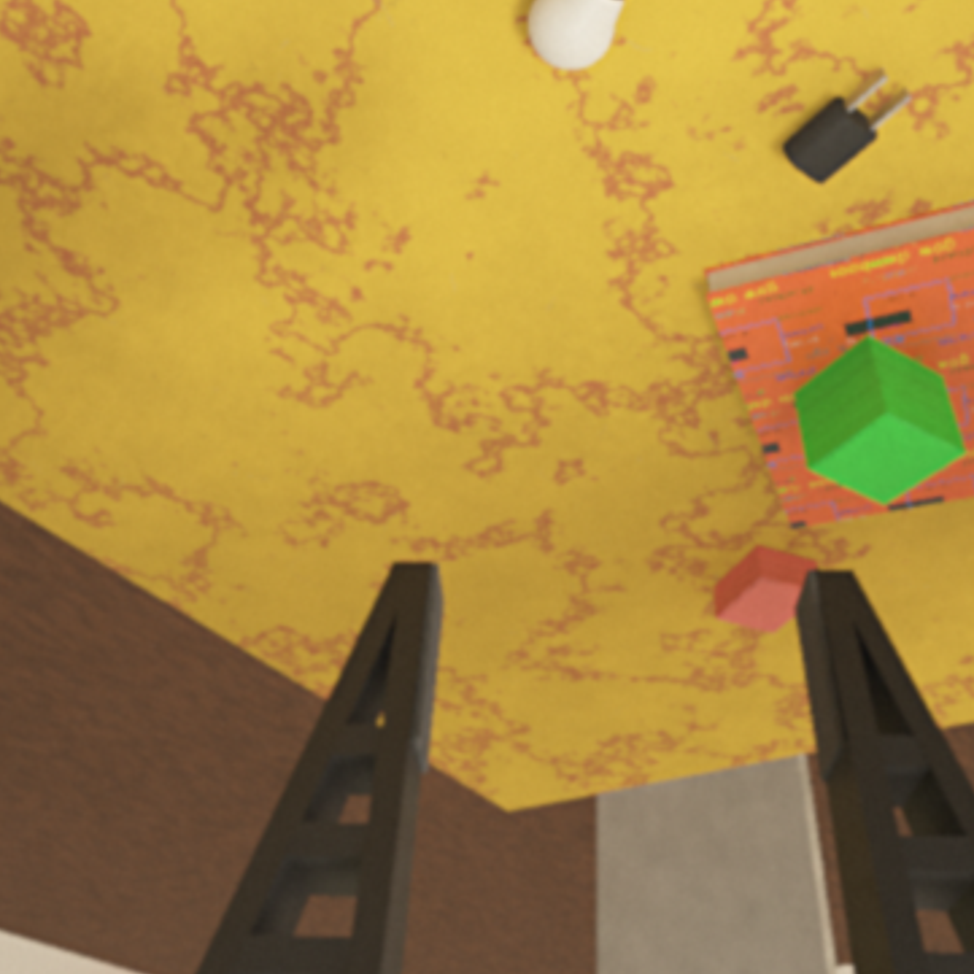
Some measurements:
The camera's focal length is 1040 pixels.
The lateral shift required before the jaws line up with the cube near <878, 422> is 120 mm to the right.
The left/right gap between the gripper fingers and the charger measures 91 mm to the right.
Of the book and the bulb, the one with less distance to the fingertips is the bulb.
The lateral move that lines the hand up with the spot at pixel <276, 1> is 108 mm to the left.
